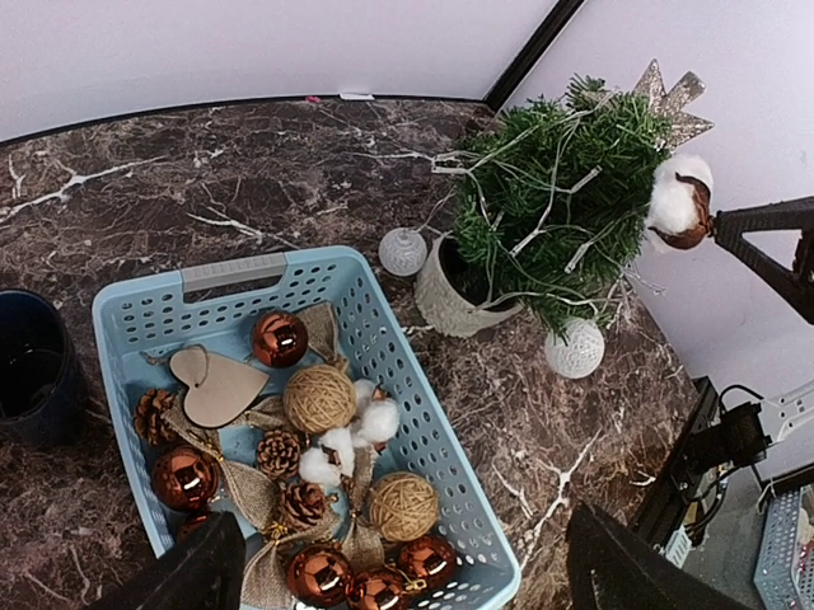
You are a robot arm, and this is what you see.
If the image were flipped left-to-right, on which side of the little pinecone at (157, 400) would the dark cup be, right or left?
right
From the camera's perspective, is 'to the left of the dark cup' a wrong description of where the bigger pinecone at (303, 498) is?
yes
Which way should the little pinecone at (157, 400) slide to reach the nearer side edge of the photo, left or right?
left
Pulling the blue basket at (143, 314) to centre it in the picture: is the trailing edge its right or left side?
left
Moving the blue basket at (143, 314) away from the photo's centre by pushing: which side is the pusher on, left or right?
right
